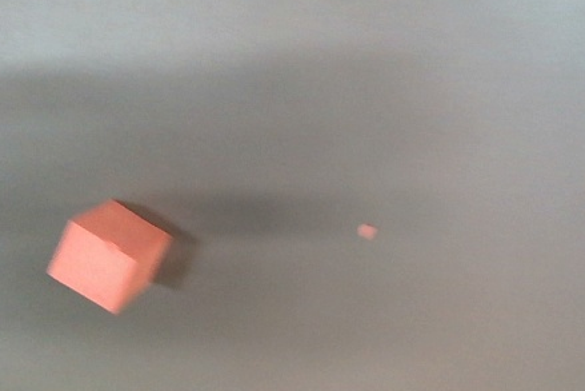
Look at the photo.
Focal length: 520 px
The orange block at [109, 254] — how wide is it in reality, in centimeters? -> 8.3 centimeters
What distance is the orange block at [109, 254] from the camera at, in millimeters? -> 428 millimeters
